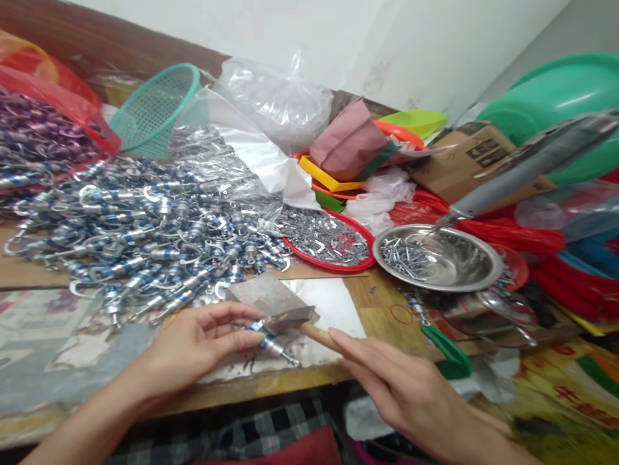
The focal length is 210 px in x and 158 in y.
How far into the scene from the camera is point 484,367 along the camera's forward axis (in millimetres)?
588

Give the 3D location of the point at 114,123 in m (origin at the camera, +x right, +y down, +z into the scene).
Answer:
(-0.485, -0.359, 0.480)

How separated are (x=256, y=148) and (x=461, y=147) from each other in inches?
16.99

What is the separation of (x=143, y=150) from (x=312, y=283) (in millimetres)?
495

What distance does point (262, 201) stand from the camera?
0.392m

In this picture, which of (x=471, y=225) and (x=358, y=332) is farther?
(x=471, y=225)

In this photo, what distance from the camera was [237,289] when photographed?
0.814ft

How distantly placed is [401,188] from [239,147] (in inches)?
15.10

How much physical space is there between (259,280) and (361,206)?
1.170 ft

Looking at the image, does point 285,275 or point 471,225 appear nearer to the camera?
point 285,275

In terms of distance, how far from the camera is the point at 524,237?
482 mm

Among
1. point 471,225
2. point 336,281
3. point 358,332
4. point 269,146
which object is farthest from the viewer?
point 471,225

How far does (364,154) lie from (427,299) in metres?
0.403

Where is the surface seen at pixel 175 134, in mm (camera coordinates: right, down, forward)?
(-233, -227, 344)

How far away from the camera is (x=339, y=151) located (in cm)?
45.4

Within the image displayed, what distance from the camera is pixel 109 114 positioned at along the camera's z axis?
485mm

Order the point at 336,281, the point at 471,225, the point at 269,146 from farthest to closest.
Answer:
the point at 471,225
the point at 269,146
the point at 336,281

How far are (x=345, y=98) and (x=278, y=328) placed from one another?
0.765m

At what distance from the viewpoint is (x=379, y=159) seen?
1.399 feet

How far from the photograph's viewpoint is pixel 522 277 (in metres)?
0.489

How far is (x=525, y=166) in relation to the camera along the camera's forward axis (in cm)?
24.8

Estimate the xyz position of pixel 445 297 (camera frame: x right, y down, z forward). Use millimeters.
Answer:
(262, 169, 419)
